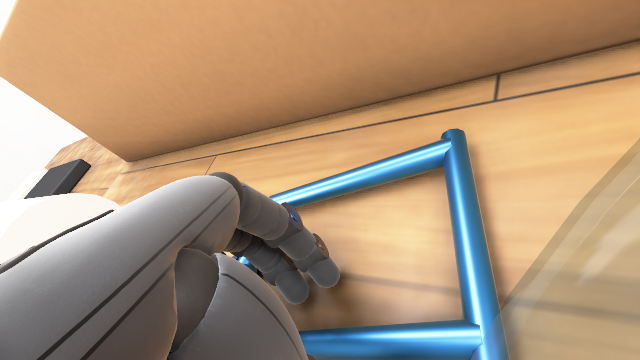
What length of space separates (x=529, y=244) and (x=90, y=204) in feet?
1.137

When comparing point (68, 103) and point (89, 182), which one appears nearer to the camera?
point (68, 103)

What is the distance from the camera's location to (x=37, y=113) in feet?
7.148

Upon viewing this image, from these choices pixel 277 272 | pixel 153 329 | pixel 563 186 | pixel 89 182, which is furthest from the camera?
pixel 89 182

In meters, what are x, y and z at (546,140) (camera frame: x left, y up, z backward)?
(-0.114, 0.020, -0.172)

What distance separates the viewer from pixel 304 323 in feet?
0.627

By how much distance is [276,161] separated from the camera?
0.313 metres

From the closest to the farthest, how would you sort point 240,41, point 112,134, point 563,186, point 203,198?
point 203,198, point 563,186, point 240,41, point 112,134

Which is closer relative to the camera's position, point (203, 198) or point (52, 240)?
point (52, 240)

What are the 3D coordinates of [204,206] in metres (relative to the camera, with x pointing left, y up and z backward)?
(0.034, -0.008, -0.102)

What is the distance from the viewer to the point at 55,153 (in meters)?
2.236

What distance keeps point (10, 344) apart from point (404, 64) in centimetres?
23.2

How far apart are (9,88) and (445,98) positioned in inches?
108.20

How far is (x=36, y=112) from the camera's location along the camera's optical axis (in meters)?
2.175

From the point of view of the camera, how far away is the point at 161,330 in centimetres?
6.7

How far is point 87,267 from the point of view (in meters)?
0.063

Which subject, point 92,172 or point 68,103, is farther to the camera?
point 92,172

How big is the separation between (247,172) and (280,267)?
15.9 cm

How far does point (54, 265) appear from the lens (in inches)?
2.43

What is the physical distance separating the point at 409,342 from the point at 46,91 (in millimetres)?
556

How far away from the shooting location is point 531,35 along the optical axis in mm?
188

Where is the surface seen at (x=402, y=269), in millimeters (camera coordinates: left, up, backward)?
(-42, -46, -176)

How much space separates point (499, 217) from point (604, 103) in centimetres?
7.6
